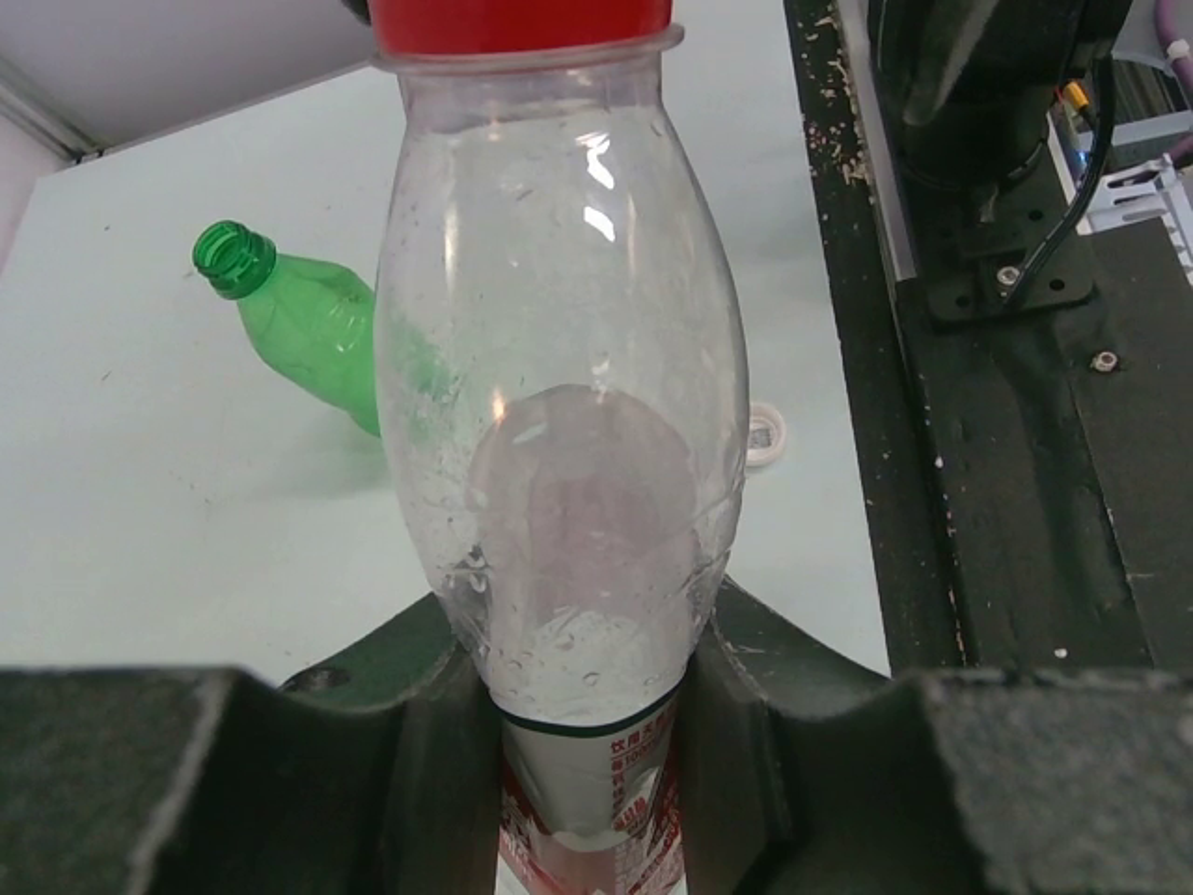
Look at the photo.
Prompt: To reach the red cap at (416,38), which way would the green cap at (233,256) need to slide across the image, right or left?
Response: Right

Prompt: From the camera's point of view, does the red cap at (416,38) need to move closer or farther to get to the green bottle at (304,308)?
Response: Farther

Prompt: Tell me which way the green bottle at (304,308) should move sideways to be centred in the frame.
Response: Right

Prompt: Is the green cap at (233,256) slimmer than 2 cm? Write 1 for yes and 0 for no.
Response: 0

